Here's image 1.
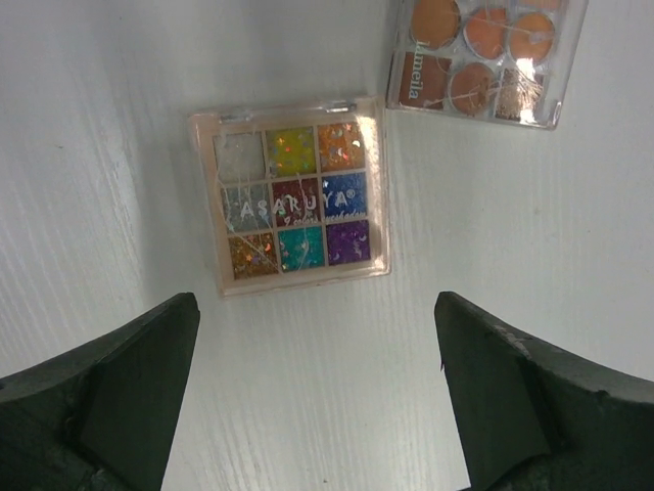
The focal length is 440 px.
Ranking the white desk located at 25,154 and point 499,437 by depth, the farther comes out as the white desk located at 25,154.
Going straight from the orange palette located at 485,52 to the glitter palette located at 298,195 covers 3.6 inches.
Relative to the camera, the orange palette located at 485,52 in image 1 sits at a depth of 6.8 inches.
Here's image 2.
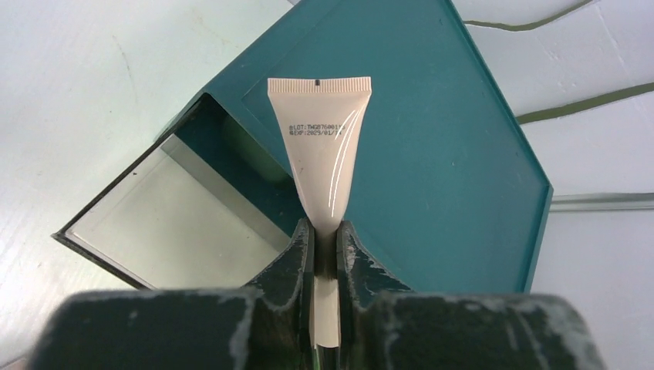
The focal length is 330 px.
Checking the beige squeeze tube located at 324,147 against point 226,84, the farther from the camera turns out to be point 226,84.
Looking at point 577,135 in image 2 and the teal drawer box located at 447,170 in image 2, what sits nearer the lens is the teal drawer box located at 447,170 in image 2.
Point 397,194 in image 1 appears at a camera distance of 7.2 inches.
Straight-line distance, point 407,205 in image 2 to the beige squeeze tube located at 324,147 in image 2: 4.8 inches.
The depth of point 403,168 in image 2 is 9.1 inches.
